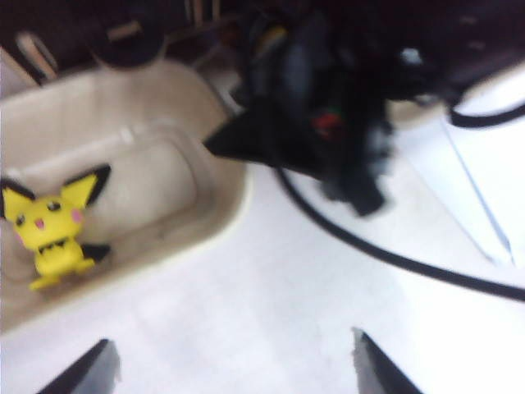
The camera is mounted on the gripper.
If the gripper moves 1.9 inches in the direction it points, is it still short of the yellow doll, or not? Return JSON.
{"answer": true}
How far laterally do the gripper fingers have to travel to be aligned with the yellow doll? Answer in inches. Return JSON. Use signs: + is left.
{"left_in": 4.7}
